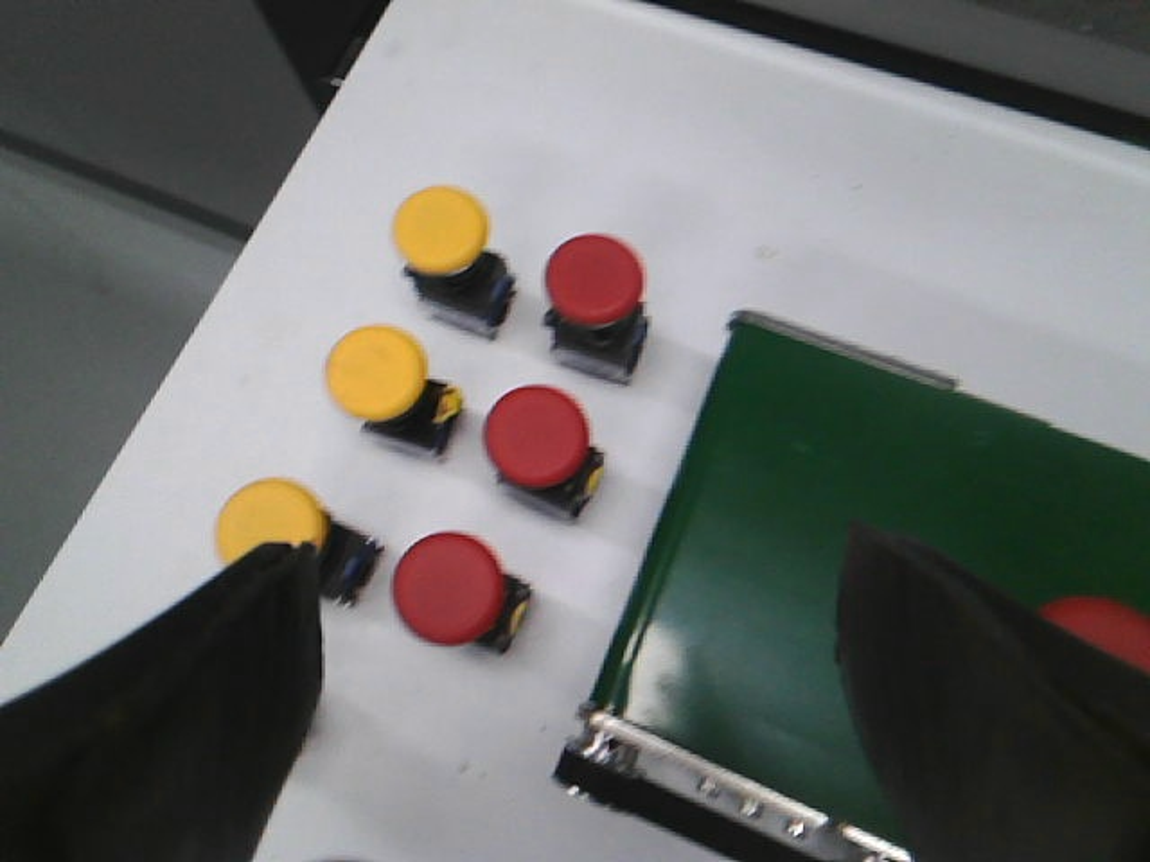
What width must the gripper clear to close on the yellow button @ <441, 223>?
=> Approximately 1.4in
